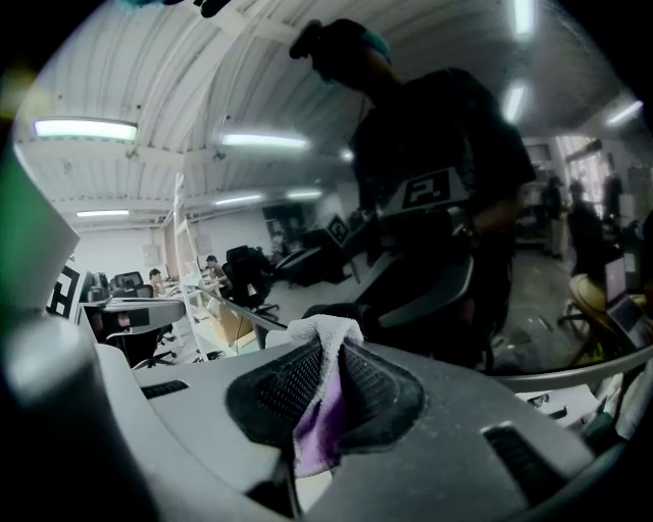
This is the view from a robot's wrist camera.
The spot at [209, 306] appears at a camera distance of 78.5 centimeters.
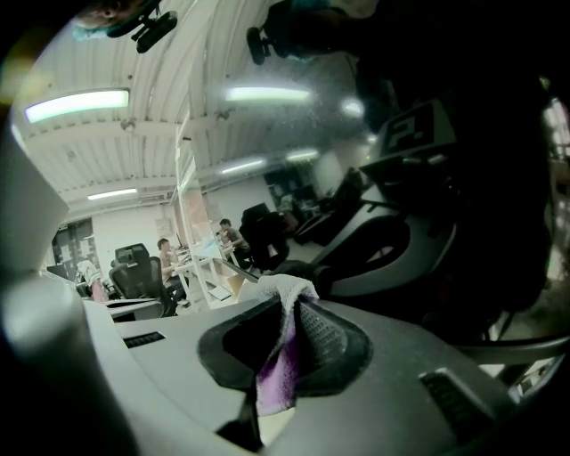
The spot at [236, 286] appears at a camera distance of 66.7 centimeters.
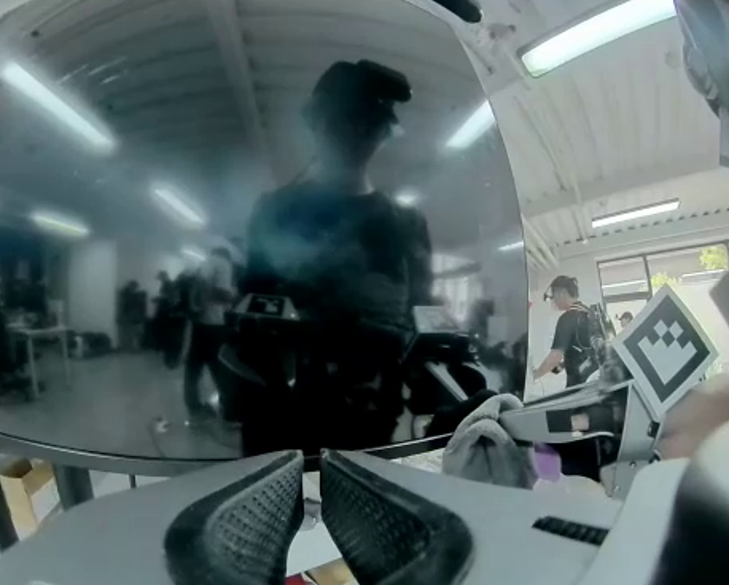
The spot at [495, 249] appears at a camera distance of 25.9 centimeters.
